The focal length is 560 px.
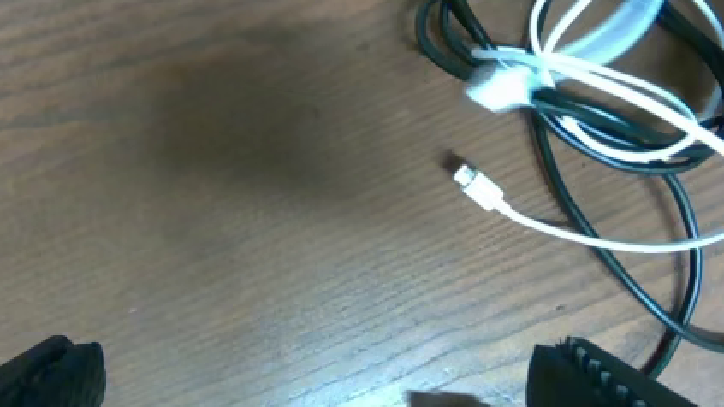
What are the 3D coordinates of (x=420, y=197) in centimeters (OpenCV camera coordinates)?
(2.5, -0.3, 24.8)

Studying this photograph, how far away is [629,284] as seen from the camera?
0.250m

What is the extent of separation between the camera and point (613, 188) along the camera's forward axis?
257 millimetres

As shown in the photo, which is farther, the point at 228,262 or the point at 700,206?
the point at 700,206

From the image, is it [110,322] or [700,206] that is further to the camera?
[700,206]

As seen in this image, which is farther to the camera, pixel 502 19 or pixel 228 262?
pixel 502 19

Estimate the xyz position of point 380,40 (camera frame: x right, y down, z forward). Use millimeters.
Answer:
(8, -76, 255)

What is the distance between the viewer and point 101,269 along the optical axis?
23.2cm

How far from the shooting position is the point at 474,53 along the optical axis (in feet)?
0.841

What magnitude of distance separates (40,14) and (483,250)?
0.228 metres

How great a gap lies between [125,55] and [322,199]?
112 millimetres

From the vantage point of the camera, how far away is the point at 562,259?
0.252 meters

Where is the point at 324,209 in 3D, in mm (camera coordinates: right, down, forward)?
(-17, 2, 244)

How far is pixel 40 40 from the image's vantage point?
0.240 metres

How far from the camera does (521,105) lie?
0.842 feet

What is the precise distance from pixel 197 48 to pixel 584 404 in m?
0.220

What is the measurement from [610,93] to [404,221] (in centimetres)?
11.2

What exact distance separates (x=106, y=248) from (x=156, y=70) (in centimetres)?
8.2

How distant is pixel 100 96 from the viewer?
0.240 meters

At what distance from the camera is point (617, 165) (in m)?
0.252
